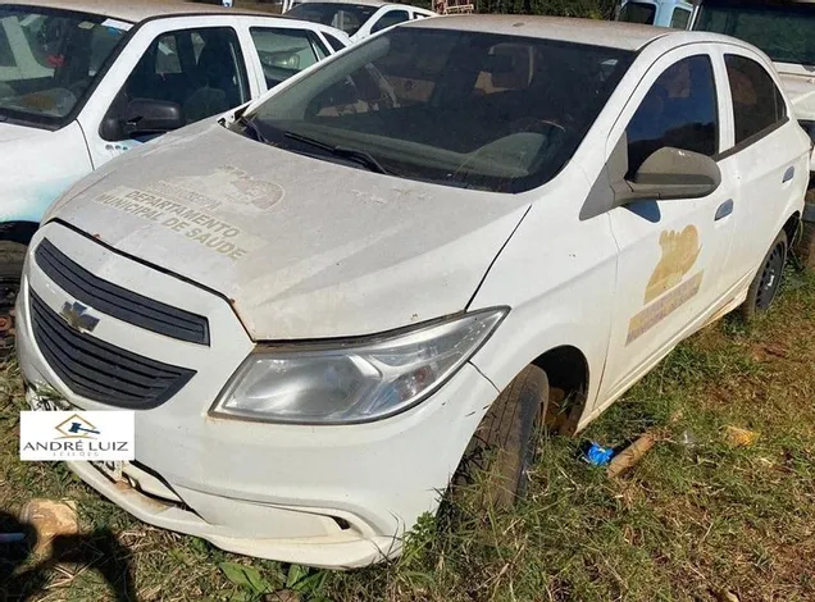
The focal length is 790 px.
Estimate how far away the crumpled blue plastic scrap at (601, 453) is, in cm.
318.6
